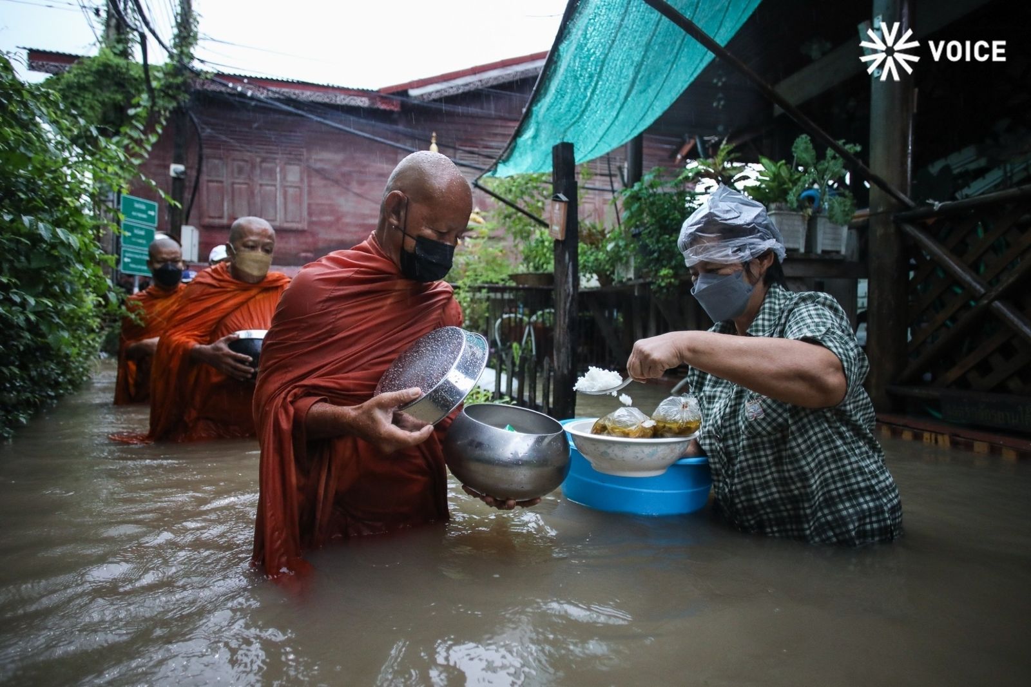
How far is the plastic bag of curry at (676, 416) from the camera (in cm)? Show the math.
Edge pixels: (651, 416), (701, 416)
Actual span ≈ 22.4 cm
Span in pixels = 701 − 651 = 50 px
Focal length ≈ 610 px
Distance from the camera = focal length × actual span / span in pixels = 610 × 22.4 / 50 = 273.3 cm
